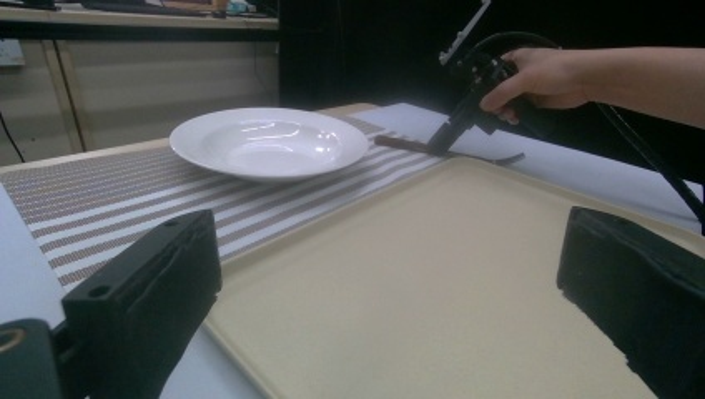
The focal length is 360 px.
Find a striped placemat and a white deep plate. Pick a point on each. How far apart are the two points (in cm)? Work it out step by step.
Striped placemat: at (93, 201), depth: about 31.4 cm
White deep plate: at (263, 145), depth: about 44.6 cm
Gap across the image: about 13.6 cm
Depth gap = 44.6 - 31.4 = 13.2 cm
Total distance = sqrt(gap across the image^2 + depth gap^2) = sqrt(13.6^2 + 13.2^2) = 19.0 cm
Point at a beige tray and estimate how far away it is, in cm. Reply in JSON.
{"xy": [399, 303], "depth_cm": 23.9}
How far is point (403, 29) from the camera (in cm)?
112.7
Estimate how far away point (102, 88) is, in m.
1.314
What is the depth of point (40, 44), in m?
1.146
